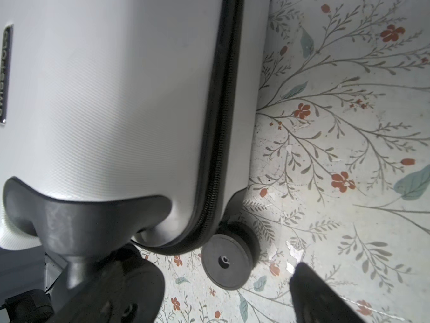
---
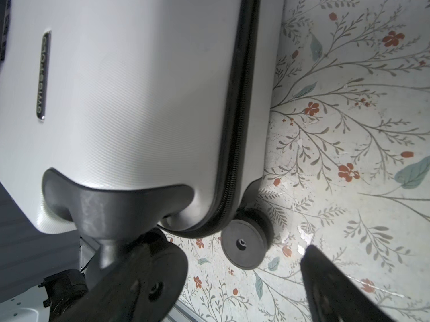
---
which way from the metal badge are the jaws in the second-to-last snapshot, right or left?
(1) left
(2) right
(2) right

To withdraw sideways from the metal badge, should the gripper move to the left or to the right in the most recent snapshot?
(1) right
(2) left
(1) right

